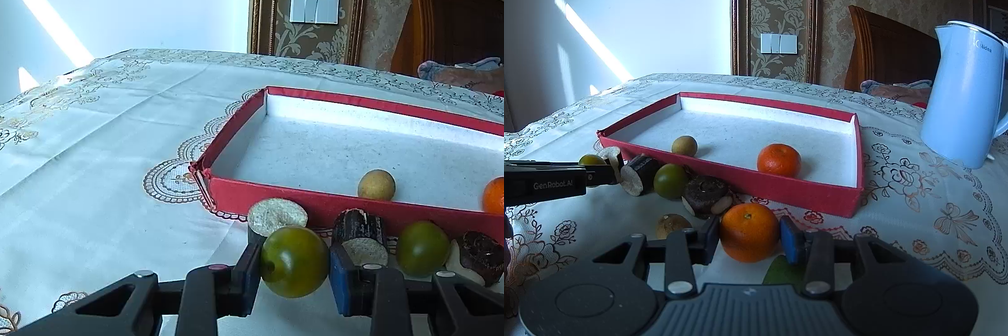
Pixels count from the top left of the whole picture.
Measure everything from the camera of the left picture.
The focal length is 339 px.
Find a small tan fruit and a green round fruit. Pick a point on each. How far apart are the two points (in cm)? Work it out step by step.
Small tan fruit: at (376, 184), depth ≈ 24.0 cm
Green round fruit: at (295, 261), depth ≈ 13.4 cm
Difference in the image plane ≈ 6.5 cm
Depth difference = 24.0 − 13.4 = 10.6 cm
Distance = √(difference in the image plane² + depth difference²) = √(6.5² + 10.6²) = 12.4 cm
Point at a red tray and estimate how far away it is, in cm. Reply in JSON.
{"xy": [388, 206], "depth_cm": 20.3}
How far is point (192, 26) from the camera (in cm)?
85.3
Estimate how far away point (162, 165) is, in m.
0.282
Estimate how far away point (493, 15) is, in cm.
143.2
